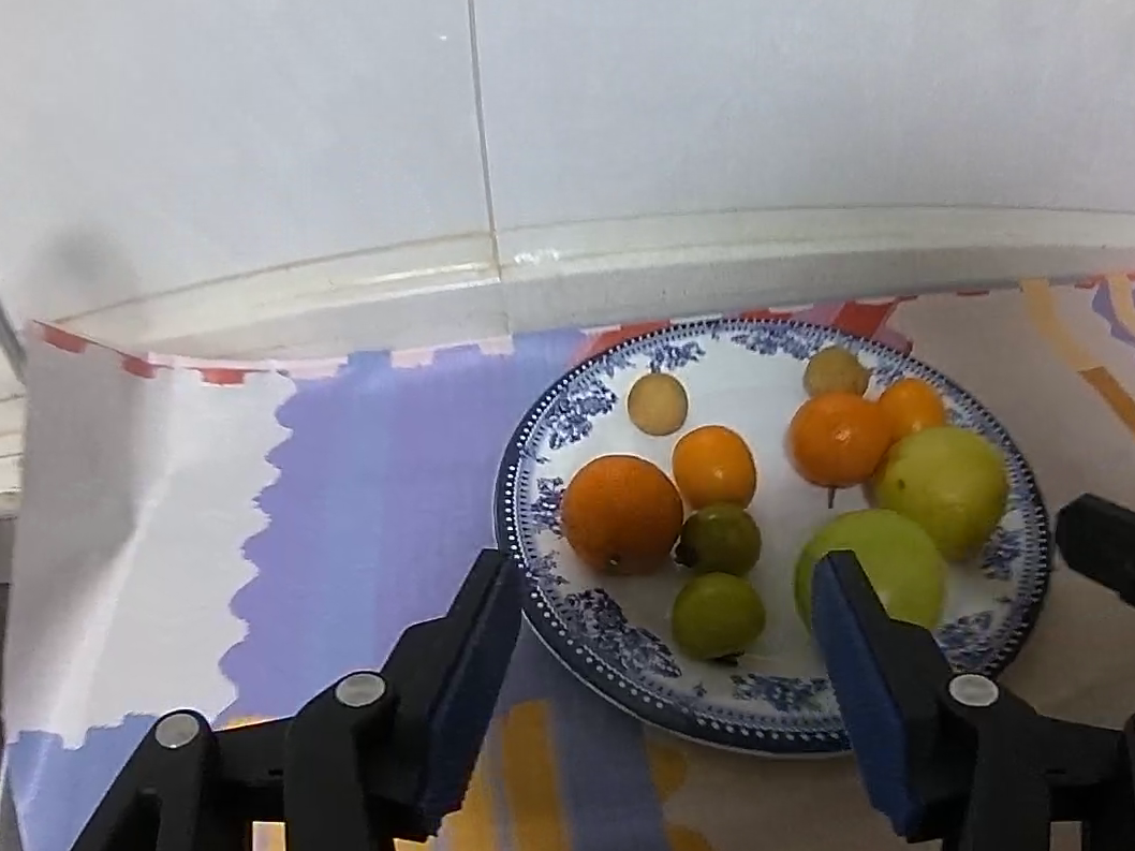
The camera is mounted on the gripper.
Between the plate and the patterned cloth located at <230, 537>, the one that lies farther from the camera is the plate.
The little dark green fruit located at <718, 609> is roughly 29 mm across.
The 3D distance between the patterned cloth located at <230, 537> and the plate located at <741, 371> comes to 247 mm.
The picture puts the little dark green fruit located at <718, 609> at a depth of 193 mm.
